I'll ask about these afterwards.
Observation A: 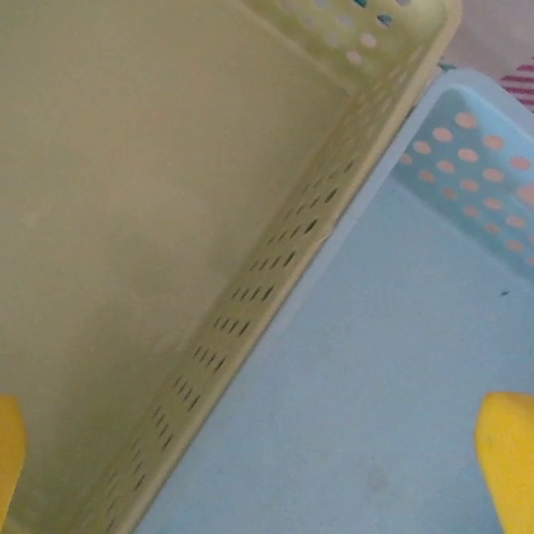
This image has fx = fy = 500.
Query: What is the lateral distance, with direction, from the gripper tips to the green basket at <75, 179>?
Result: Left: 0.081 m.
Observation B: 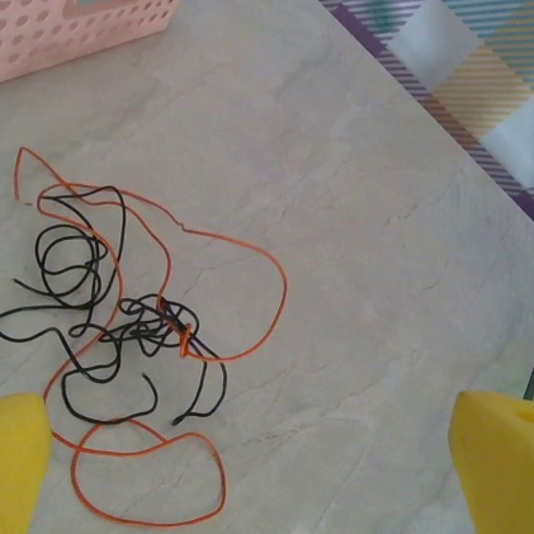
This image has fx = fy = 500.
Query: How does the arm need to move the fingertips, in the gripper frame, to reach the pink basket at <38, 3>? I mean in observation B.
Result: Left: 0.120 m, then up: 0.066 m, then forward: 0.248 m.
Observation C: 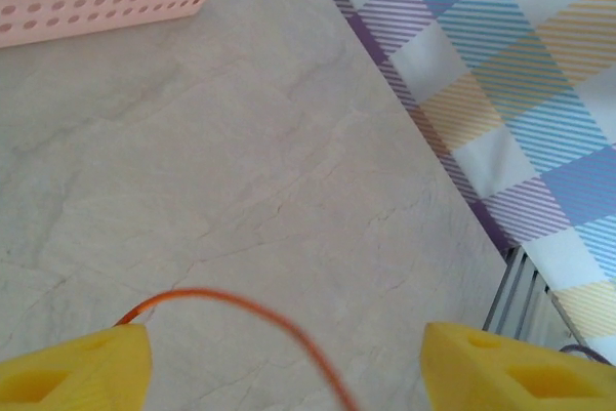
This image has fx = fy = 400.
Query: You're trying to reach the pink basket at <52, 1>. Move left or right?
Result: Left.
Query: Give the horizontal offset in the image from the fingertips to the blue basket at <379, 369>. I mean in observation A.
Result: Right: 0.067 m.
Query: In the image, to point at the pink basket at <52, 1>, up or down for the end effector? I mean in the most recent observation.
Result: Up.
